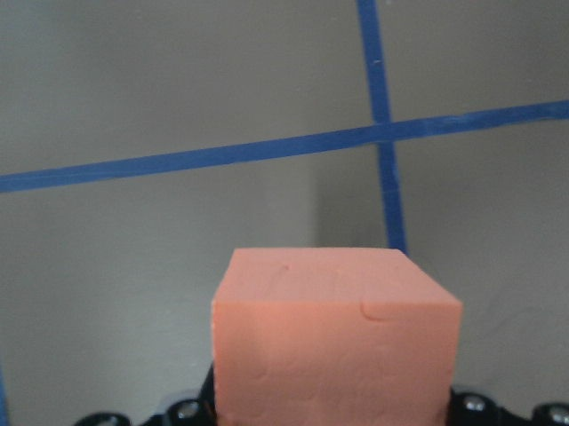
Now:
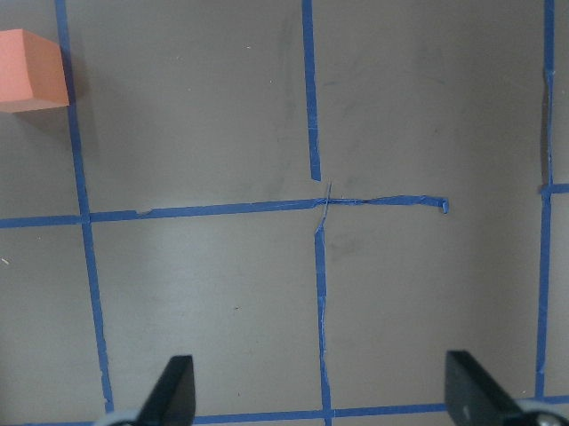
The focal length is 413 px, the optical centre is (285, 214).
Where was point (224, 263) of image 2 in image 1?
out of view
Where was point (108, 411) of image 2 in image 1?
out of view
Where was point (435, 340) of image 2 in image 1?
out of view
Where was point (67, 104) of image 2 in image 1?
out of view
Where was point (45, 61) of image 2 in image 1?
out of view
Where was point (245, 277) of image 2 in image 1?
out of view
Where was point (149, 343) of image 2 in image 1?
out of view
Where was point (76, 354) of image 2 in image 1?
out of view
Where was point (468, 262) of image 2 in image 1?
out of view
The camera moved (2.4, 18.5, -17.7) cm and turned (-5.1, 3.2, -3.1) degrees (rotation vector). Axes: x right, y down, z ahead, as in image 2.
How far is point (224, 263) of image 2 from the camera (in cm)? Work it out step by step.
In image 1: out of view, so can't triangulate
Estimated depth ≈ 44.1 cm
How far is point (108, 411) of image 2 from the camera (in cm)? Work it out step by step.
In image 1: out of view, so can't triangulate
Estimated depth ≈ 46.7 cm
